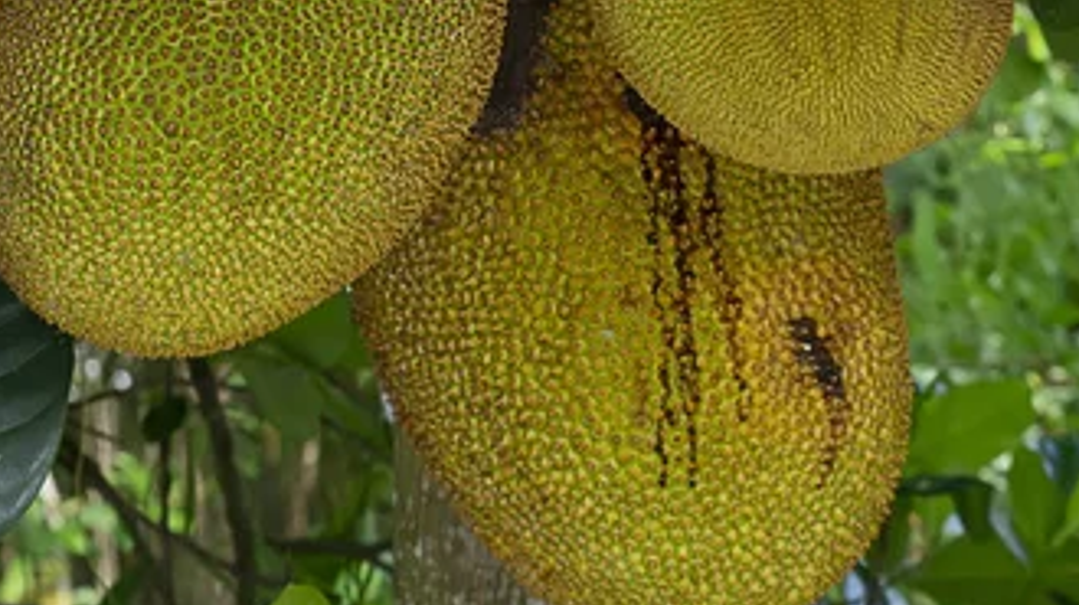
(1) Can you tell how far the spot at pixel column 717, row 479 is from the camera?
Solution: ~1.6 m.
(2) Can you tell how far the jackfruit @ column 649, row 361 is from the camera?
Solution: ~1.6 m.
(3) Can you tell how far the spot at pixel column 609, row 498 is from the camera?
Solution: ~1.6 m.
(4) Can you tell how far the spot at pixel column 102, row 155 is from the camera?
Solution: ~1.5 m.
